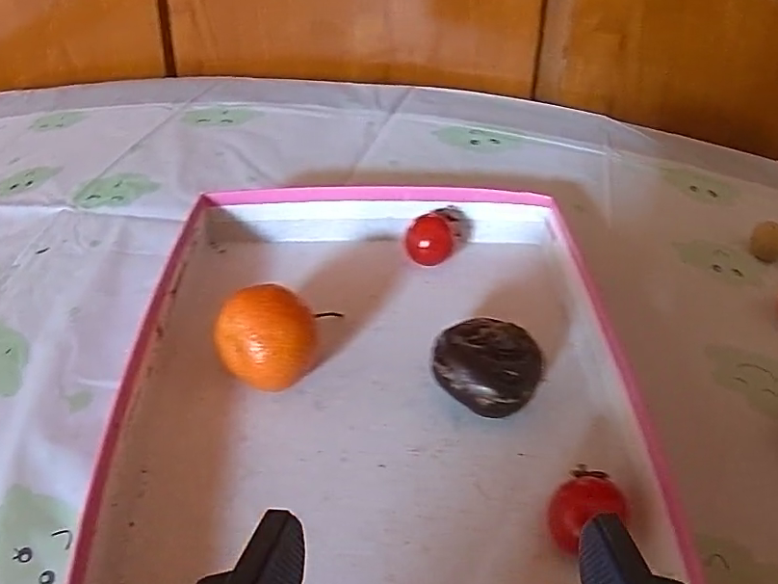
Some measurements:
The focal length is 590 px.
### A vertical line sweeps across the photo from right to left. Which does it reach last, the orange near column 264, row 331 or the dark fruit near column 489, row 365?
the orange

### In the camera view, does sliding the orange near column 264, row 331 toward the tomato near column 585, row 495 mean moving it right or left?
right

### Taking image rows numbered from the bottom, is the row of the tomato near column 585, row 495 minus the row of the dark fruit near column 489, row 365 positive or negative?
negative

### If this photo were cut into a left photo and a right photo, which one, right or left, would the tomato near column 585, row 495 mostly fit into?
right

